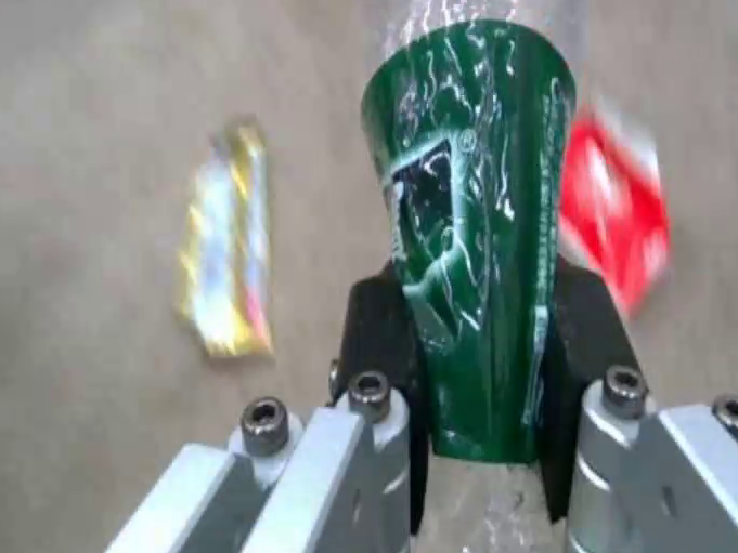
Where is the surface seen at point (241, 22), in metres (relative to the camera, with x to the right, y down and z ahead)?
(-0.163, -0.247, 0.701)

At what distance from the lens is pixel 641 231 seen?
0.446 metres

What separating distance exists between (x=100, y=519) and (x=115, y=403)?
7.1cm

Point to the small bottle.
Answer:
(469, 245)

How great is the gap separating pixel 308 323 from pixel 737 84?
1.822 feet

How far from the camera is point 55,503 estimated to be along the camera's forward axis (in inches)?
15.70

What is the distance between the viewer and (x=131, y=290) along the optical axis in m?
0.491

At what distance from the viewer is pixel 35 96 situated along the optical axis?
63.6 cm

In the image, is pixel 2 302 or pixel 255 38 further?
pixel 255 38

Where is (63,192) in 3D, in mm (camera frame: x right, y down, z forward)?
(-303, -64, 557)

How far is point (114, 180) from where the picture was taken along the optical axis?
1.843 ft

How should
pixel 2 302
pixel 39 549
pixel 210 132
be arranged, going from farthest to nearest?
pixel 210 132 > pixel 2 302 > pixel 39 549

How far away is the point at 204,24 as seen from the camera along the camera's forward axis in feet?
2.299

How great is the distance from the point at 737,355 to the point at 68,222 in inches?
24.32

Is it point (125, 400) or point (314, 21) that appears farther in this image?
point (314, 21)

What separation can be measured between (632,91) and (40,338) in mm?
636

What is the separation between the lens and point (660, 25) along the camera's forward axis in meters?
0.668

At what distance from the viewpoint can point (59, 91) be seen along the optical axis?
0.639 m
